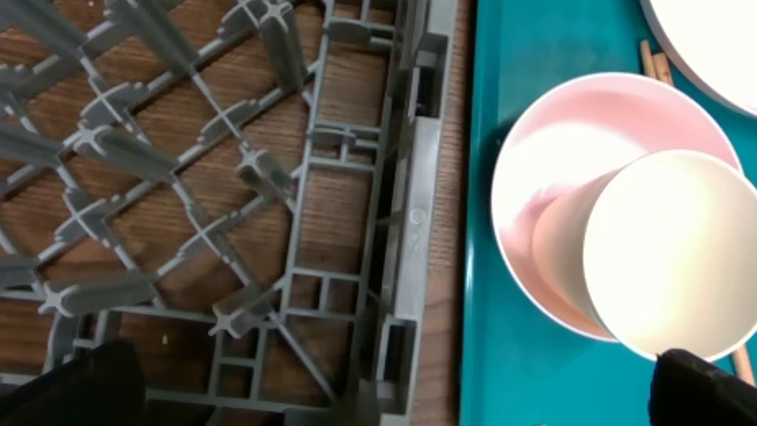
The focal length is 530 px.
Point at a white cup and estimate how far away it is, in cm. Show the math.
Location: (654, 243)
Opposite edges: (602, 325), (738, 170)
Size in the image = √((738 − 602)² + (325 − 170)²) = 206 px
Real size ≈ 8.0 cm
Depth = focal length × real size / size in the image = 530 × 8.0 / 206 = 20.6 cm
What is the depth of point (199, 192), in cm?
26.4
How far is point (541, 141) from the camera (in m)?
0.276
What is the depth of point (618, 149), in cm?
28.2
